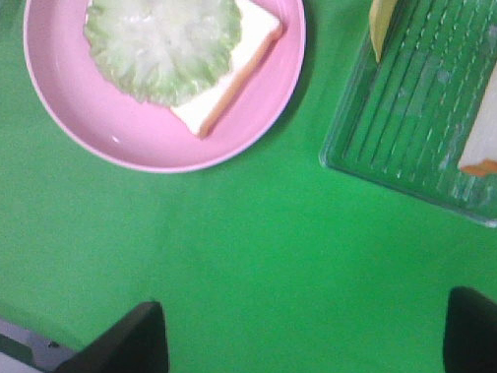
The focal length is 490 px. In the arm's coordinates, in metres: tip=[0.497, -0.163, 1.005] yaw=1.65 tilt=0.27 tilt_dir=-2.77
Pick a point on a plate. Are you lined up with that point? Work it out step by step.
Plate: pixel (135, 136)
Going straight down, the gripper lands at: (315, 206)
Error right in the picture ~ -0.140 m
Error up in the picture ~ 0.053 m
Picture right, in the arm's axes = (cos(yaw), sin(yaw)) = (cos(1.65), sin(1.65)) = (-0.079, 0.997)
Picture up, in the arm's axes = (-sin(yaw), cos(yaw)) = (-0.997, -0.079)
Move = error right * picture right + error up * picture up = -0.140 * (-0.079, 0.997) + 0.053 * (-0.997, -0.079) = (-0.042, -0.144) m
Goal = tip + move = (0.497, -0.163) + (-0.042, -0.144) = (0.455, -0.307) m
Distance to move = sqrt((-0.042)**2 + (-0.144)**2) = 0.150 m
Lined up (within 0.02 m)? 0.150 >= 0.02, so no
